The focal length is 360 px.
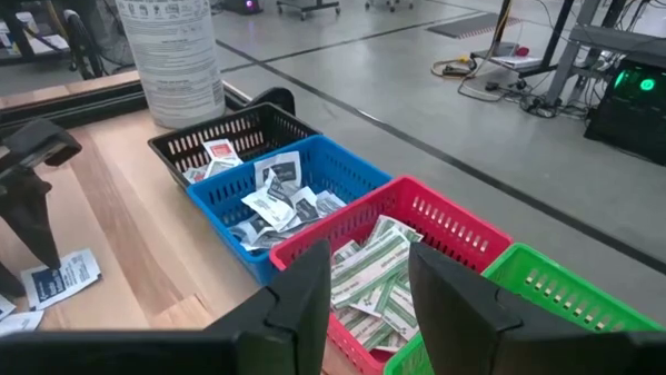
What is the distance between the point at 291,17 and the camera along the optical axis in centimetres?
458.7

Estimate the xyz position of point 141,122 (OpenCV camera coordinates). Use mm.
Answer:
(-279, -94, 528)

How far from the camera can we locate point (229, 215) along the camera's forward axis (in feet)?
1.146

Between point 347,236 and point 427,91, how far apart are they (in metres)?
2.746

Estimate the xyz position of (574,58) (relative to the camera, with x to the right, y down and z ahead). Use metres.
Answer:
(1.661, -0.887, 2.465)

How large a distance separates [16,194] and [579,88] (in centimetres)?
340.9

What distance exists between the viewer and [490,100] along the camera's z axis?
8.937ft

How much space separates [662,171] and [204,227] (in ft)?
8.435

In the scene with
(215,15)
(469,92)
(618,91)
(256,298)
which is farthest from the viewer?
(215,15)

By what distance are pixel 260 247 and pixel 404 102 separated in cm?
250.8

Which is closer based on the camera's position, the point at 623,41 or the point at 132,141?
the point at 132,141

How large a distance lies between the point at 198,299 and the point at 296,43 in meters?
3.788

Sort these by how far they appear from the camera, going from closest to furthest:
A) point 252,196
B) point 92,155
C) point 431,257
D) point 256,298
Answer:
point 256,298, point 431,257, point 252,196, point 92,155

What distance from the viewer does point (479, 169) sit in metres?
1.984

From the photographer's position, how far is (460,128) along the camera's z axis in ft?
7.741

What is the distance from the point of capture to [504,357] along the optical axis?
0.057 metres

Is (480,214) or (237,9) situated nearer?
(480,214)

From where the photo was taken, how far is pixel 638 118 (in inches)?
82.05

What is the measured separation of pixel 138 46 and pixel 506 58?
10.503 ft

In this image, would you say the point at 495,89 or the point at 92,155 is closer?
the point at 92,155

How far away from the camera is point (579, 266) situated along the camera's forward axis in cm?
144.1

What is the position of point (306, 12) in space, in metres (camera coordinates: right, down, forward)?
(-0.351, -2.298, 4.784)

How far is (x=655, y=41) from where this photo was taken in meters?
2.043
